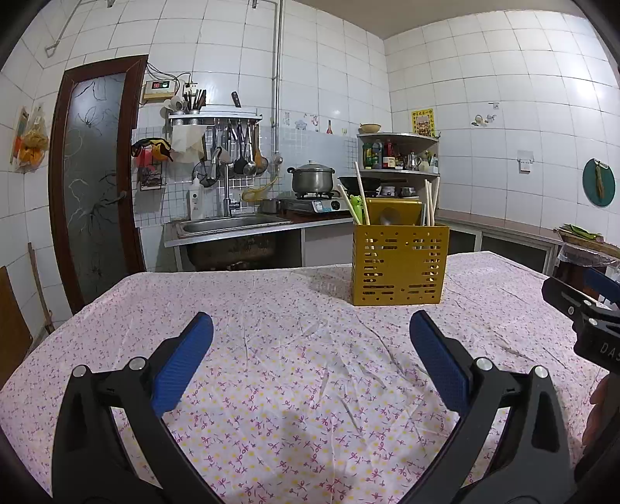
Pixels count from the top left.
(1) Is the spot at (386, 108) or the floral tablecloth at pixel (271, 349) the nearer one?
Solution: the floral tablecloth at pixel (271, 349)
(2) For this image, is the camera closer to the spot at (291, 190) or not, when compared with the yellow perforated utensil caddy at pixel (400, 264)?
Solution: no
(3) Tell me the distance between the yellow perforated utensil caddy at pixel (400, 264) and the floral tablecloth at pixel (271, 349). Roughly is fine.
Solution: 9 in
(4) Find out if the spot at (440, 252) is farther than 21 in from the camera
Solution: no
(5) What distance separates the spot at (193, 363) from the camera? Roughly is fine.
Solution: 3 in
(6) Could you work out the distance between the spot at (291, 190) and the spot at (440, 252)? Roughly is fine.
Solution: 56 in
(7) Find the real distance, not the image one, between the spot at (386, 108) and the spot at (193, 363). Roughly is fine.
Solution: 103 in
(8) From where the camera stands, is the spot at (488, 102) or the spot at (486, 303) closer?
Solution: the spot at (486, 303)
